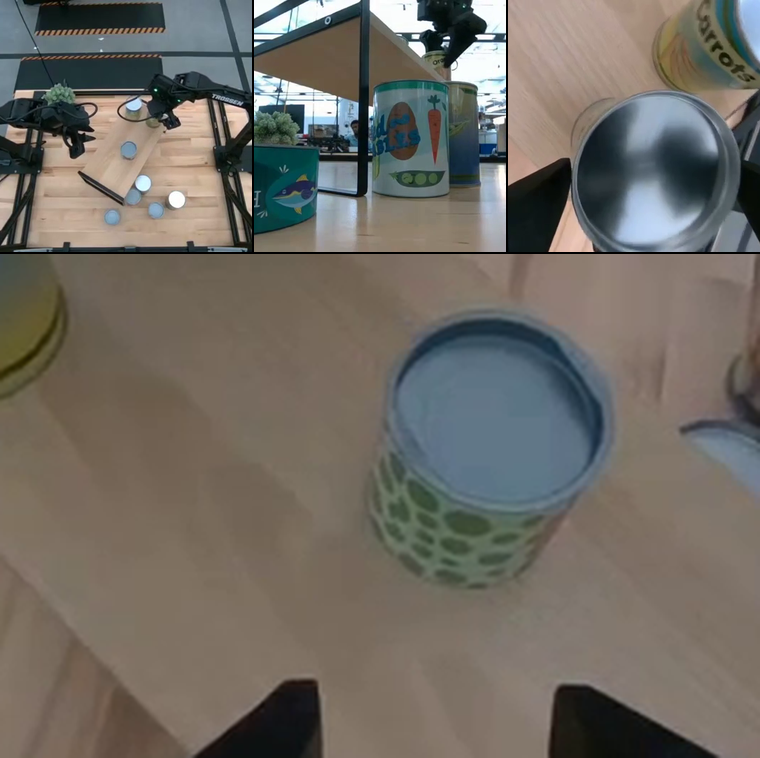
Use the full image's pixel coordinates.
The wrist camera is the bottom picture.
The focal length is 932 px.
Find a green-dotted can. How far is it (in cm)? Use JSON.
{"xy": [486, 449], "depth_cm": 25.5}
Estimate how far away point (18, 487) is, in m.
0.296
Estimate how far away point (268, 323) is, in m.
0.329
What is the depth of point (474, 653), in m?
0.289
